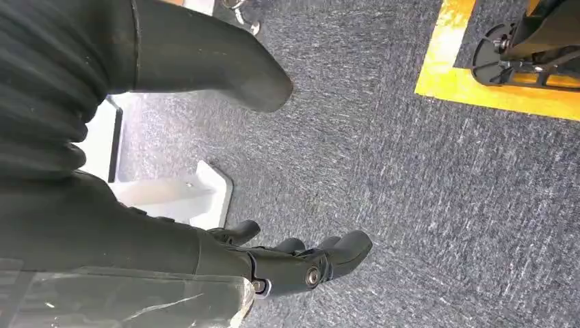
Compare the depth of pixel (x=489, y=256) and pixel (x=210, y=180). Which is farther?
pixel (x=210, y=180)
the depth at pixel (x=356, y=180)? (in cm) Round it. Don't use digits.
sixty-nine centimetres
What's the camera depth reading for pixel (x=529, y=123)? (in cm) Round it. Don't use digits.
forty-five centimetres
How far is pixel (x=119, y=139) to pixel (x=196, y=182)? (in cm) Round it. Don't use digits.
one hundred sixty-two centimetres
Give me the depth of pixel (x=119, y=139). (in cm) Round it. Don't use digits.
two hundred forty centimetres
